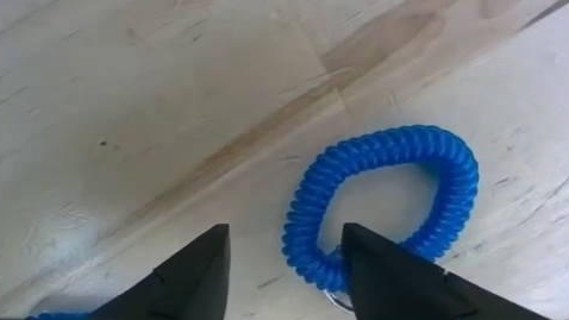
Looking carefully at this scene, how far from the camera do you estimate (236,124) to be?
0.101 metres

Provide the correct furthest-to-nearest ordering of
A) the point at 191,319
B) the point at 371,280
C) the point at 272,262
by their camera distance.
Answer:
1. the point at 272,262
2. the point at 371,280
3. the point at 191,319

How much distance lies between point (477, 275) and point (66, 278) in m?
0.124

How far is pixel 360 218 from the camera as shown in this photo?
113 mm

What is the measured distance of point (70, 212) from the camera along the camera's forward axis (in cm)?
10.1

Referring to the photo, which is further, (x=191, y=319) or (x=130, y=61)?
(x=130, y=61)

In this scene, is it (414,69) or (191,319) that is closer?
(191,319)

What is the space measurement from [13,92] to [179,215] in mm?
53

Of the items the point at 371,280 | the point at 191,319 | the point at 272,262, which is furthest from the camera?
the point at 272,262

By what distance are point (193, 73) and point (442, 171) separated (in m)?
0.072

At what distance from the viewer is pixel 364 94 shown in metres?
0.104

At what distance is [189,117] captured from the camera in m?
0.099

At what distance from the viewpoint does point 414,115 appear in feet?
0.350

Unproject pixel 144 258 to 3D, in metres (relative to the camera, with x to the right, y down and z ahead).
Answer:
(-0.041, 0.029, 0.108)

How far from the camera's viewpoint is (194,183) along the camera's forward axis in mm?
104

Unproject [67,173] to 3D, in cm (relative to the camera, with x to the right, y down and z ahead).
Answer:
(-5.8, 0.3, 9.8)

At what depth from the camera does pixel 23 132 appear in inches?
3.70

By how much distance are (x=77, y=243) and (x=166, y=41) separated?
0.201 ft

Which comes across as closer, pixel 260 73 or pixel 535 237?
pixel 260 73

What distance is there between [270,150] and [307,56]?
26 millimetres

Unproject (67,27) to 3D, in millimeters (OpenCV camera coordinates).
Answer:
(-52, -32, 89)

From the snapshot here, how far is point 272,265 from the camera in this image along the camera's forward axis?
113 millimetres
